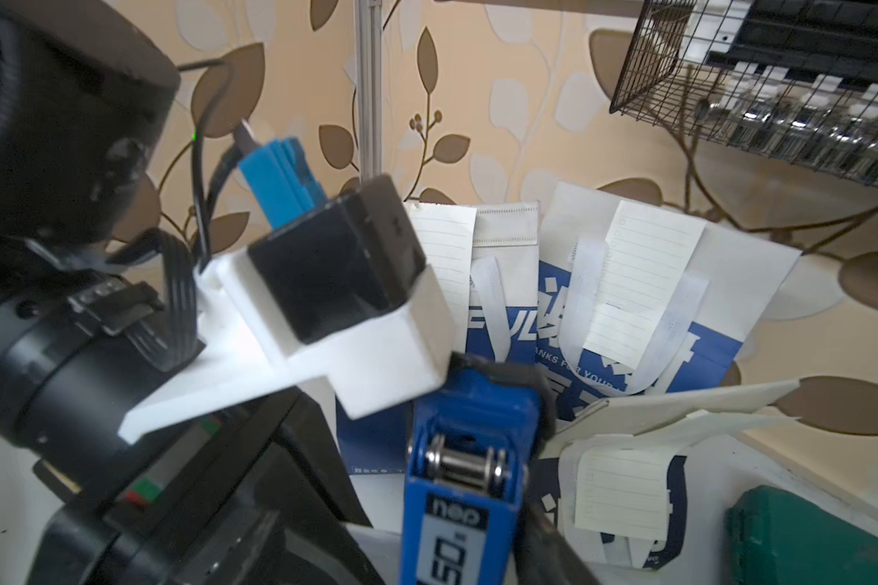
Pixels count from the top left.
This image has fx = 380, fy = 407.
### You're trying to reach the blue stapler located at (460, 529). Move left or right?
right

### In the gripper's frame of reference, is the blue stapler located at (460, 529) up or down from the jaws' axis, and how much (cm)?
0.8 centimetres up

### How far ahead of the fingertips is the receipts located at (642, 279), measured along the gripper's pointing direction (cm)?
27.5 centimetres

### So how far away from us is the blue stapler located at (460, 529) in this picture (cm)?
8.7 centimetres

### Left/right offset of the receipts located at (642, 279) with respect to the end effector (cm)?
23.6 centimetres right

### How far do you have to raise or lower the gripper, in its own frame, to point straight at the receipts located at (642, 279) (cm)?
4.1 centimetres down

